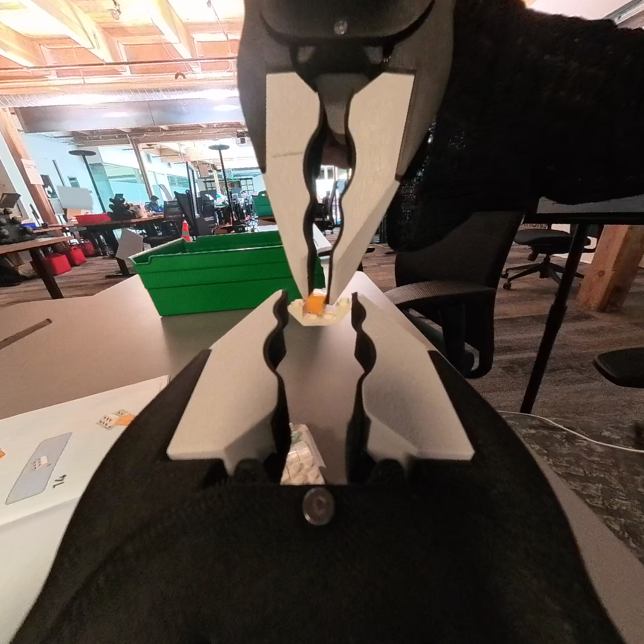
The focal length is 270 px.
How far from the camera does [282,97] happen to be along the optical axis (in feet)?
0.395

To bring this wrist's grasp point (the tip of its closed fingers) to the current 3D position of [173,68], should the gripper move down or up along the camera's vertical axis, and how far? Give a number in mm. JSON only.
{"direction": "up", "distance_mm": 4250}

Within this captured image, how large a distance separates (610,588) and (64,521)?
0.277 m

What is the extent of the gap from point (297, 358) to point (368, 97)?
247 mm

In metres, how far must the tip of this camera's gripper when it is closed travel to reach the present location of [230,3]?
5.979

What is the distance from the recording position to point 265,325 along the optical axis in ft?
0.347

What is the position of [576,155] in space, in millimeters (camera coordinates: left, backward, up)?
(-203, -216, 133)

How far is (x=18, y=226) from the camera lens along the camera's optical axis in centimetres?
250.8

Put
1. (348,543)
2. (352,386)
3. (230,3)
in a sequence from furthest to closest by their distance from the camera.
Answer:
1. (230,3)
2. (352,386)
3. (348,543)

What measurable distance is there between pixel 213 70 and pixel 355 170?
6504 mm

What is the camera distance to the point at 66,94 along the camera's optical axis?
4469 mm

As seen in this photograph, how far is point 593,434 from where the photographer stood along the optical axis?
0.307 meters

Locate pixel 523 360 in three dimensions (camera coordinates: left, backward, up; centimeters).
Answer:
(-112.4, -150.5, -21.6)

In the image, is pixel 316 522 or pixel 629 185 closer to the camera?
pixel 316 522

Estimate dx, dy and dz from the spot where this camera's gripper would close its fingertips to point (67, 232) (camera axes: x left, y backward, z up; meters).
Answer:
(4.370, -4.495, 1.517)

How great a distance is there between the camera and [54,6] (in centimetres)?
329.7

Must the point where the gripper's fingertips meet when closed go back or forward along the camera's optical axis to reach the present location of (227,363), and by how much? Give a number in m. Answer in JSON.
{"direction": "back", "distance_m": 0.065}

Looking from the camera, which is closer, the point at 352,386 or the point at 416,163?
the point at 416,163

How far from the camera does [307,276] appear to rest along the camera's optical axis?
135 millimetres

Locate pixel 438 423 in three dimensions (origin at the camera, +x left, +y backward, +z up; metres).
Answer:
(-0.030, -0.070, -0.026)

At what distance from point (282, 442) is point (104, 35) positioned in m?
6.823

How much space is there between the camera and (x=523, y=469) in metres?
0.060

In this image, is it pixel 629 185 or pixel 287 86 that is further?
pixel 629 185

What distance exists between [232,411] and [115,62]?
6455 mm

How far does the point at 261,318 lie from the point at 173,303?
1.318 ft

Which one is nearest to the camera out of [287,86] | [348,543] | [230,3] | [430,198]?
[348,543]

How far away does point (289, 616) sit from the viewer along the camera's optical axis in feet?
0.126
